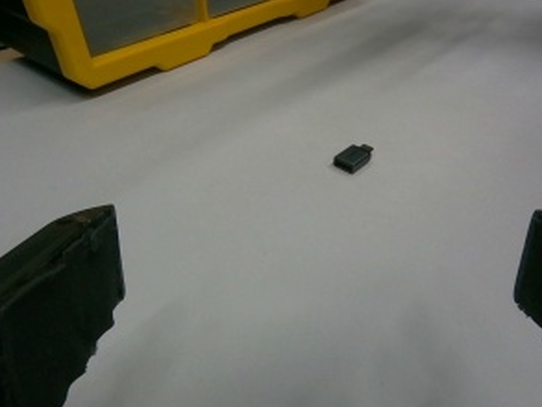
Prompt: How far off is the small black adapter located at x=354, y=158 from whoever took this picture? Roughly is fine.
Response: 23 centimetres

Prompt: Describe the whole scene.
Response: The camera looks over a plain, pale surface with a small dark object resting on it. Part of a yellow-framed object with greyish panels is at the top left. Dark gripper fingers come into view at the left and right edges.

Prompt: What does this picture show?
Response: A small dark adapter-like object lies on a pale surface between two dark gripper fingers, with part of a yellow-framed object behind it.

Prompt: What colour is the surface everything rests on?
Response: White or light grey

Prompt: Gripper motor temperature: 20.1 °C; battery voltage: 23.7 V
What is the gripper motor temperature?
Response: 20.1 °C

